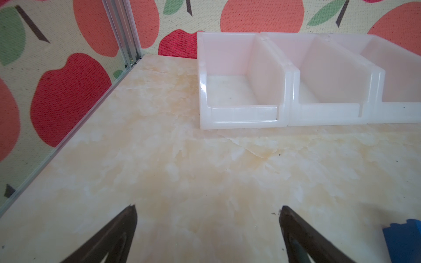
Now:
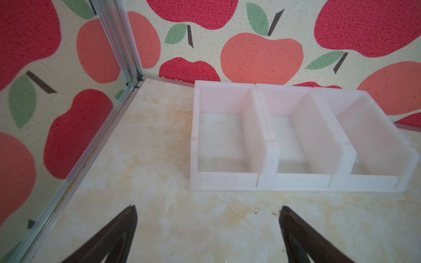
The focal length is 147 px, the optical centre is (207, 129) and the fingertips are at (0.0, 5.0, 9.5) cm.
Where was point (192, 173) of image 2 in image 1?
[202, 106]
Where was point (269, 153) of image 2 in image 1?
[288, 75]
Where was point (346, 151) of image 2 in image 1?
[374, 71]
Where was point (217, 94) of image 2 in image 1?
[221, 47]
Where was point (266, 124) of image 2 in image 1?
[280, 54]
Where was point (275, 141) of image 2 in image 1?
[292, 66]
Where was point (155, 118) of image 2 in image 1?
[156, 81]
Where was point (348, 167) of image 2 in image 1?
[378, 90]
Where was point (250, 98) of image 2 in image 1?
[257, 44]
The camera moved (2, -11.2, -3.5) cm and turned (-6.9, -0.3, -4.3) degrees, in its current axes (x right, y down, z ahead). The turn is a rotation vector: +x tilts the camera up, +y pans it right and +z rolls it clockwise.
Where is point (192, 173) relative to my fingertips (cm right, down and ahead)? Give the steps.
Match in image 1: (202, 106)
Lens distortion: small
Without the rotation = (202, 106) rotated by (6.9, 0.3, 4.3) degrees = (205, 87)
Parallax in y = 87 - 173 = -86 px
Pixels from centre = 87 - 129 = -42 px
Depth = (focal length · move down - pixels from centre · move ahead) / parallax = (147 · (-11.2) - (-42) · (-3.5)) / (-86) = (-1646.4 - 147) / (-86) = -1793.4 / (-86) = 20.9 cm
Right of the camera ≈ -2.2 cm
Down from the camera ≈ 5.8 cm
From the fingertips = (right, down, depth) - fingertips = (-2.2, 5.8, 20.9) - (0.0, 5.0, 9.5) = (-2.2, 0.8, 11.4) cm
Between the fingers? no
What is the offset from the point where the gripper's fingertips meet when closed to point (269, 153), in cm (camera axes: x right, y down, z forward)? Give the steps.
Match in image 1: (288, 75)
Lens distortion: small
Without the rotation = (288, 75) rotated by (6.9, 0.3, 4.3) degrees = (298, 60)
Parallax in y = 60 - 153 = -93 px
Pixels from centre = 60 - 129 = -69 px
Depth = (focal length · move down - pixels from centre · move ahead) / parallax = (147 · (-11.2) - (-69) · (-3.5)) / (-93) = (-1646.4 - 241.5) / (-93) = -1887.9 / (-93) = 20.3 cm
Right of the camera = (x - centre x) · depth / focal length = (269 - 207) · 20.3 / 147 = 8.6 cm
Down from the camera = (y - centre y) · depth / focal length = (153 - 129) · 20.3 / 147 = 3.3 cm
From the fingertips = (right, down, depth) - fingertips = (8.6, 3.3, 20.3) - (0.0, 5.0, 9.5) = (8.6, -1.7, 10.8) cm
Between the fingers? no
